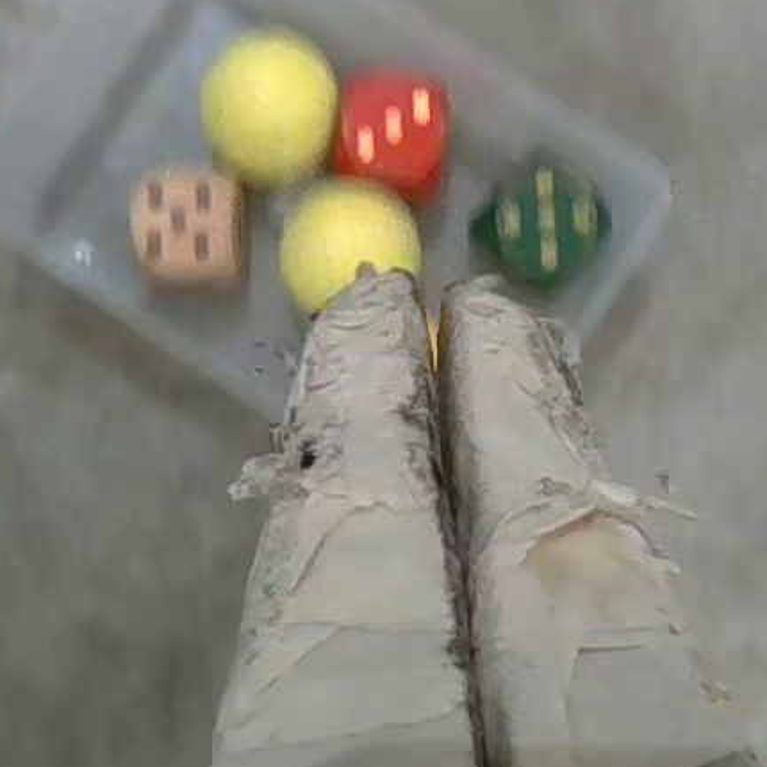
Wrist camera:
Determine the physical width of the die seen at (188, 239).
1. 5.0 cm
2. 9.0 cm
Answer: 1. 5.0 cm
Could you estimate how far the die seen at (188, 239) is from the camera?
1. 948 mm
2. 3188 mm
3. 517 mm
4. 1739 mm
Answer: 3. 517 mm
